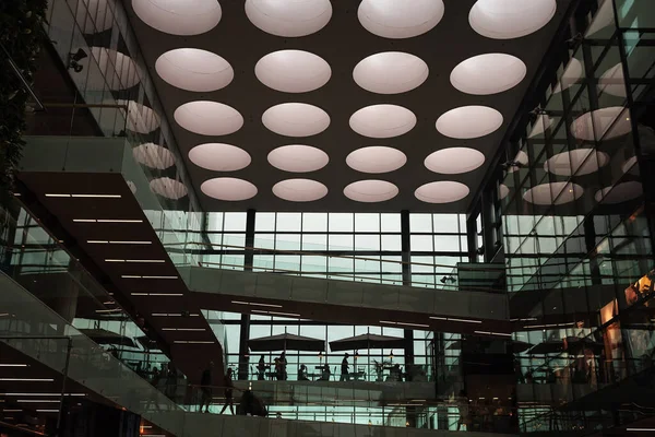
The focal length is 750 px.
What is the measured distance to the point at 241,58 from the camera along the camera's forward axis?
2673 centimetres

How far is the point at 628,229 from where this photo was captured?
55.4ft

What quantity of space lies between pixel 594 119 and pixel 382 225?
2368cm

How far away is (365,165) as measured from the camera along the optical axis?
34.6 m

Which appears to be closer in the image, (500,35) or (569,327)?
(569,327)

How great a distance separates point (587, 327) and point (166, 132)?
18117 mm

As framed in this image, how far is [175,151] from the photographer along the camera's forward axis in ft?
107

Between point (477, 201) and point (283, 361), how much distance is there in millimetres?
13140

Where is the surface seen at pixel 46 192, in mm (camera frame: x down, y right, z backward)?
(-596, -6529, -17469)

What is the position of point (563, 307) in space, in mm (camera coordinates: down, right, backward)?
(2530, 6722, -21391)

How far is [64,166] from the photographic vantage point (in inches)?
640

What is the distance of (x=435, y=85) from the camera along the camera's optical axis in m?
28.0

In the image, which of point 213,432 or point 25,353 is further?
point 213,432

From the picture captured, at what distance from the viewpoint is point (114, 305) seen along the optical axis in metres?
17.4

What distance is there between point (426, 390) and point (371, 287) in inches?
167

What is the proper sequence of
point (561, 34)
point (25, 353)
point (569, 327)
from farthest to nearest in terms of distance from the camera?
point (561, 34) > point (569, 327) > point (25, 353)

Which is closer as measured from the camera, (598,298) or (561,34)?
(598,298)

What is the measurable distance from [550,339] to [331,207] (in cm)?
1984

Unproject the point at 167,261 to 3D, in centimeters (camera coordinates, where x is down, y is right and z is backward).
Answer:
(130, -481, -2264)

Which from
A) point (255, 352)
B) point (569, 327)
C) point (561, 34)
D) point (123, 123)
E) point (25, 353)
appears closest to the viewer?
point (25, 353)

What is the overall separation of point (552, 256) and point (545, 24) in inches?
298

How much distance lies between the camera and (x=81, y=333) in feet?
49.0

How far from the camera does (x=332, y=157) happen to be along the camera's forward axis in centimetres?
3412
